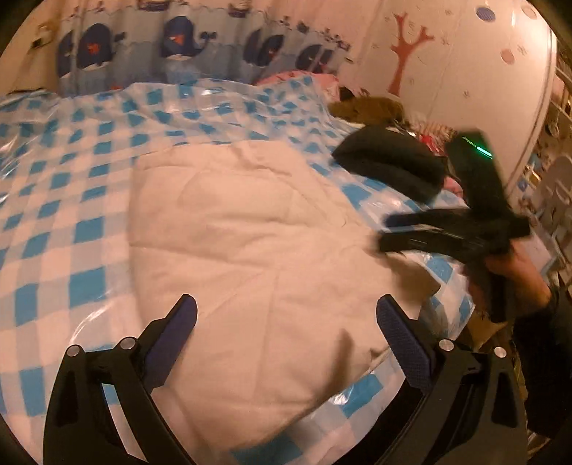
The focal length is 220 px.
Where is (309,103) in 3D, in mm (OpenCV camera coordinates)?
(116, -630, 968)

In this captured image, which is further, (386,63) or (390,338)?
(386,63)

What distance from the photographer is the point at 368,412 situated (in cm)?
16.3

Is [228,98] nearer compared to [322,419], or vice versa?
[322,419]

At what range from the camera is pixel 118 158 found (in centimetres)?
41.3

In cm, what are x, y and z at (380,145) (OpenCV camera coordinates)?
(24.2, -22.2, 51.1)

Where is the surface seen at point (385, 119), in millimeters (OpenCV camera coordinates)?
(549, -620, 1040)

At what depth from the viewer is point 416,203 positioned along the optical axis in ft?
1.544

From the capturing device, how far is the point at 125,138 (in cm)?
46.7

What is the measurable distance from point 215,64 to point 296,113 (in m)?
0.490

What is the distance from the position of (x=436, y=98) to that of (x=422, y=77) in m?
0.172

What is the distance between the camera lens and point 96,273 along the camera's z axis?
192mm

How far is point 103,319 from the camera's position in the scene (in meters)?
0.164

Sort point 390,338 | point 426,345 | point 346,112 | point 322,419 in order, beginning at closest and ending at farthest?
point 426,345 < point 390,338 < point 322,419 < point 346,112

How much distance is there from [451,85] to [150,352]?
1595 mm

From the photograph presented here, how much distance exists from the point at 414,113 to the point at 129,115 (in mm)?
1485

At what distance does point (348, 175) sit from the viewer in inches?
20.71

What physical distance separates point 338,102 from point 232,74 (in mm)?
601

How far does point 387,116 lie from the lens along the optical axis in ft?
3.418

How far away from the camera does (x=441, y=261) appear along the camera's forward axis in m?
0.365

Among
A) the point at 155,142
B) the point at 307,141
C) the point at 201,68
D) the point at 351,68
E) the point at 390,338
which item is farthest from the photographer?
the point at 351,68

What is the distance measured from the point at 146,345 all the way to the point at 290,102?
3.591ft

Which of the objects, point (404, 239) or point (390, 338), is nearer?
point (390, 338)
